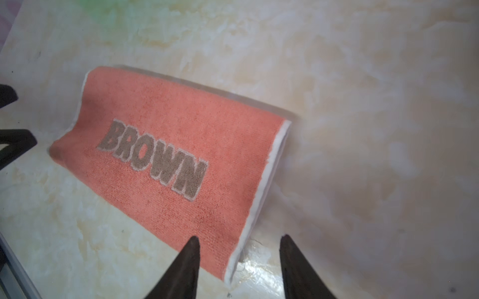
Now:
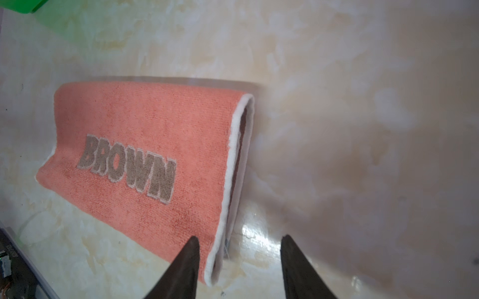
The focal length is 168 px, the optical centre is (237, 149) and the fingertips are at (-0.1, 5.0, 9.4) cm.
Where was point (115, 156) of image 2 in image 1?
[142, 146]
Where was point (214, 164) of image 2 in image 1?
[249, 173]
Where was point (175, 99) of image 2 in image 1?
[221, 109]
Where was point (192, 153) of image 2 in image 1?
[227, 160]
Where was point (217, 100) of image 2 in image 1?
[262, 120]
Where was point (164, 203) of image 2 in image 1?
[189, 200]
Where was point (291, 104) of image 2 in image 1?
[320, 137]
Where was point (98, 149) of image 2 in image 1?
[124, 135]
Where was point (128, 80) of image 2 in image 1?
[169, 79]
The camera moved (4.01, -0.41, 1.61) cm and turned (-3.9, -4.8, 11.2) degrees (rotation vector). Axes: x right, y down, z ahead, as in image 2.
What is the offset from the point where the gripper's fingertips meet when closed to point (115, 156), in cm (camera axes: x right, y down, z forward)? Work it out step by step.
Match in image 1: (142, 146)
Lens distortion: small
With the camera's turn undone = (142, 146) rotated by (3.9, 4.8, -11.2) degrees = (160, 151)
Parallax in x = 160 - 115 = 45 px
Pixels from centre = 160 - 237 = -77 px
Depth = (focal length * move right - pixels from centre * move ahead) / parallax = (168 * 4.01 - (-77) * 1.61) / 45 = (673.68 - (-123.97)) / 45 = 797.65 / 45 = 17.7 cm
Right of the camera = (x - centre x) * depth / focal length = (115 - 237) * 17.7 / 168 = -12.9 cm
Down from the camera = (y - centre y) * depth / focal length = (156 - 149) * 17.7 / 168 = 0.7 cm
Offset = (right, down, depth) - fingertips = (-12.9, 0.7, 17.7) - (-0.1, 5.0, 9.4) = (-12.8, -4.3, 8.3) cm
Is that point where the fingertips would close? no
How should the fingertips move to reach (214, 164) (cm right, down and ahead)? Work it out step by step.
Match in image 1: (249, 173)
Lens distortion: small
With the camera's turn undone = (249, 173) rotated by (3.9, 4.8, -11.2) degrees = (266, 158)
Parallax in x = 266 - 214 = 52 px
Pixels from centre = 266 - 237 = 29 px
Depth = (focal length * move right - pixels from centre * move ahead) / parallax = (168 * 4.01 - 29 * 1.61) / 52 = (673.68 - 46.69) / 52 = 626.99 / 52 = 12.1 cm
Right of the camera = (x - centre x) * depth / focal length = (214 - 237) * 12.1 / 168 = -1.7 cm
Down from the camera = (y - centre y) * depth / focal length = (164 - 149) * 12.1 / 168 = 1.1 cm
Offset = (right, down, depth) - fingertips = (-1.7, 1.1, 12.1) - (-0.1, 5.0, 9.4) = (-1.6, -3.9, 2.7) cm
Is that point where the fingertips would close? no
